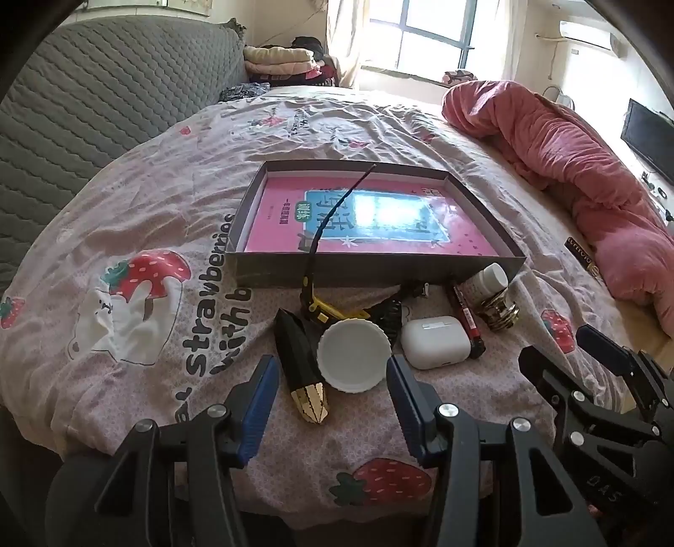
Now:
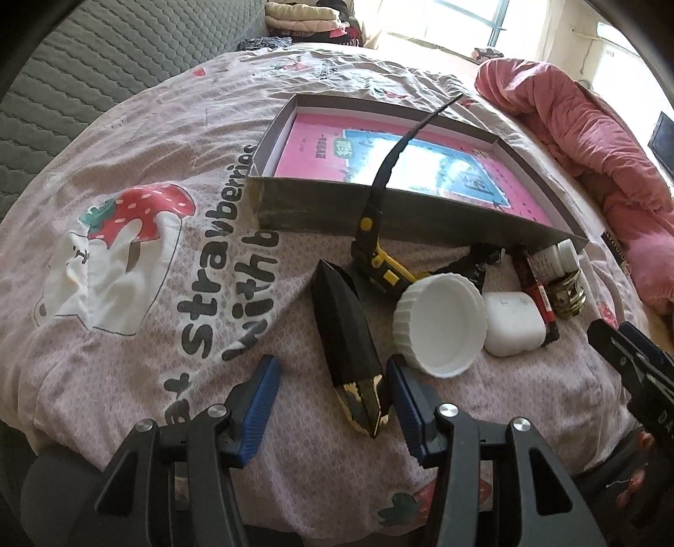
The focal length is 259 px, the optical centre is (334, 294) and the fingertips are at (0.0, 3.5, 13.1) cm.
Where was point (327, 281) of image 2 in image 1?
[283, 323]
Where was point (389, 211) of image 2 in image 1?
[330, 267]
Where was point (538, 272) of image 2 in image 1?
[466, 296]
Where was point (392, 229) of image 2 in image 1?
[335, 280]
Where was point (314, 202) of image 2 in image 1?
[275, 266]
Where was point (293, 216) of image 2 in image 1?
[261, 277]
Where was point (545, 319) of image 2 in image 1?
[470, 336]
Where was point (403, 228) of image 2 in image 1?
[344, 277]
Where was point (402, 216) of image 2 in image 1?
[341, 269]
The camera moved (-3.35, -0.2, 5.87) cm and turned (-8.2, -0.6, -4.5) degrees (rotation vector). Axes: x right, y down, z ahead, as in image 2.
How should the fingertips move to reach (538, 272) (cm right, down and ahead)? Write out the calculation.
Match in image 1: (466, 296)
Lens distortion: too large to triangulate
Depth ≈ 15.9 cm
Right of the camera ≈ 16.3 cm
Down from the camera ≈ -1.8 cm
Offset = (right, down, depth) - fingertips = (16.3, -1.8, 15.9) - (0.0, 3.5, 13.1) = (16.3, -5.3, 2.8) cm
Would the fingertips close on that exact spot? no
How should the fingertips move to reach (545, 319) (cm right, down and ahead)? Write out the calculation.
Match in image 1: (470, 336)
Lens distortion: too large to triangulate
Depth ≈ 13.6 cm
Right of the camera ≈ 14.7 cm
Down from the camera ≈ 1.7 cm
Offset = (right, down, depth) - fingertips = (14.7, 1.7, 13.6) - (0.0, 3.5, 13.1) = (14.7, -1.8, 0.5) cm
Would the fingertips close on that exact spot? no
